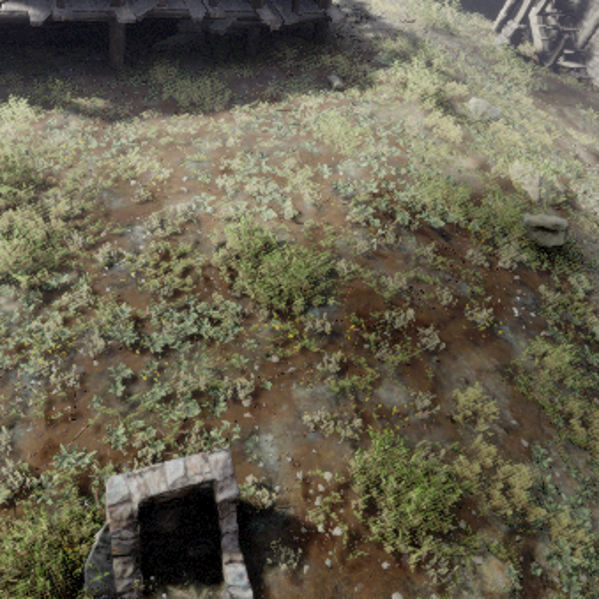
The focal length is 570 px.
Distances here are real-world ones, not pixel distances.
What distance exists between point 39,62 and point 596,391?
15.8 meters

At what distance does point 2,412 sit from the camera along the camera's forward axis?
785 cm

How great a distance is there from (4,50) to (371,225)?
11930 mm

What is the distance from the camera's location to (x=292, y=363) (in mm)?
9055

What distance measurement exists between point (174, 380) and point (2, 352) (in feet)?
8.39

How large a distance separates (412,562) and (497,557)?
3.73ft

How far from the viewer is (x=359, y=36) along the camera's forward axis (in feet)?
60.9

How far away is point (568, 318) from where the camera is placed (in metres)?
11.4

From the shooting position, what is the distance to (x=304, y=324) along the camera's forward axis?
955 cm

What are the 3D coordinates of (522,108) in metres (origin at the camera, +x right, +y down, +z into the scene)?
(7.35, -6.35, 18.12)

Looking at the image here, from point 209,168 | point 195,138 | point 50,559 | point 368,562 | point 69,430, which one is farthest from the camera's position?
point 195,138

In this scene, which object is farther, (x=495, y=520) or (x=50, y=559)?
(x=495, y=520)

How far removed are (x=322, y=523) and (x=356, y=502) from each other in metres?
0.52

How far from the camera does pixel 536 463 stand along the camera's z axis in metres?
8.66

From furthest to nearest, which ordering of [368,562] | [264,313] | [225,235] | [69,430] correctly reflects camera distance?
[225,235], [264,313], [69,430], [368,562]

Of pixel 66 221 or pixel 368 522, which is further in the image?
pixel 66 221

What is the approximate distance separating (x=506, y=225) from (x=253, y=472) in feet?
26.7

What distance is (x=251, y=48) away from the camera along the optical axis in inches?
662

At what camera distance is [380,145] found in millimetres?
13295

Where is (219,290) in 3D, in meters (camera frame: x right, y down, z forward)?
(-1.41, -0.21, 9.99)

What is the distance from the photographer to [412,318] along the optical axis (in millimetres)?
9818

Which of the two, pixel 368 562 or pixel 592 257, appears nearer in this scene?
pixel 368 562

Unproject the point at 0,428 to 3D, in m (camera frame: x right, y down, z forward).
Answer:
(-3.91, 1.62, 7.68)
